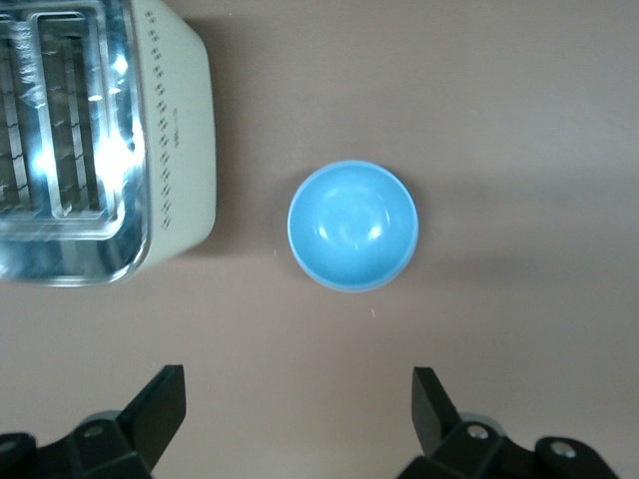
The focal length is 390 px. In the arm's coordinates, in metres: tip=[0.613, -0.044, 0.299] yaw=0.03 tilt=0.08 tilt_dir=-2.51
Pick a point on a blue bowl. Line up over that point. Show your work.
Blue bowl: at (353, 225)
Going straight down, the gripper lands at: (330, 266)
Offset right in the image ≈ 0.026 m
Offset up in the image ≈ 0.045 m
Image right, in the arm's axes = (cos(yaw), sin(yaw)) = (cos(0.03), sin(0.03)) = (1.000, 0.030)
Image up, in the arm's axes = (-sin(yaw), cos(yaw)) = (-0.030, 1.000)
Move = offset right × image right + offset up × image up = 0.026 × (1.000, 0.030) + 0.045 × (-0.030, 1.000) = (0.025, 0.046) m
Goal = tip + move = (0.613, -0.044) + (0.025, 0.046) = (0.638, 0.002) m
Length of the move = √(0.025² + 0.046²) = 0.052 m
Lined up to begin with (within 0.02 m)? 0.052 ≥ 0.02, so no
